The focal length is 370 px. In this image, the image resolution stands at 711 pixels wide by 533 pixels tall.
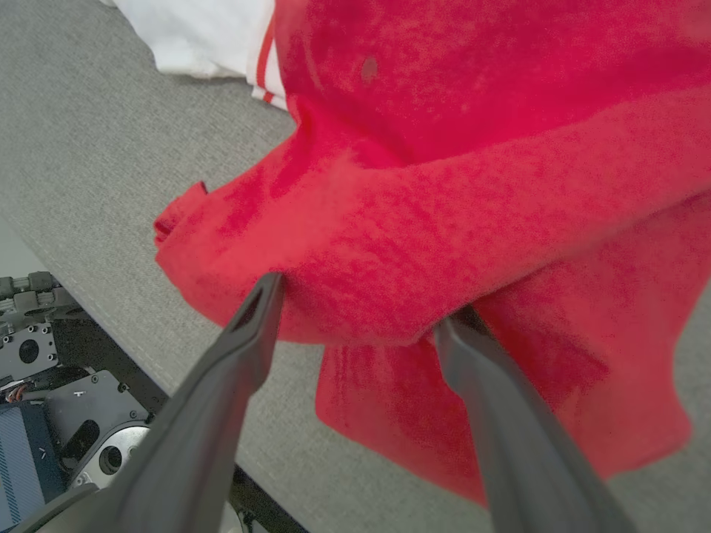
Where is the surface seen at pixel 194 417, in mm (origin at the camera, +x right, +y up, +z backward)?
(-30, -28, -66)

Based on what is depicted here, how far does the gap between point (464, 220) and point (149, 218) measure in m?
0.132

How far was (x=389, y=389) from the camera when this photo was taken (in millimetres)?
135

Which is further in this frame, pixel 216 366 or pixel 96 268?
pixel 96 268

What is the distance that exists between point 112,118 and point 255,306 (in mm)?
129

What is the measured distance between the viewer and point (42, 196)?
6.49 inches

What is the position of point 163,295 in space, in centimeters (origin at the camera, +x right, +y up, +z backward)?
(-8.4, -1.2, -15.6)

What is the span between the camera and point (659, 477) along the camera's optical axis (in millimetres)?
123

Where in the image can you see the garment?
[506, 147]

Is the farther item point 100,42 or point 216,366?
point 100,42

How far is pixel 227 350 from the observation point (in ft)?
0.261

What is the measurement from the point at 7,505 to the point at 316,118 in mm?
435

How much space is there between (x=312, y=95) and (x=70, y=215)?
12.6 centimetres

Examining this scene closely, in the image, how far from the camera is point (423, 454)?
5.45 inches

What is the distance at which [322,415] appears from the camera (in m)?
0.145

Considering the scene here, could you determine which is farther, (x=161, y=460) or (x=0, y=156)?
(x=0, y=156)

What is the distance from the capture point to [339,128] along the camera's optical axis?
0.138 metres

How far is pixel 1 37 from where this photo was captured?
169 mm
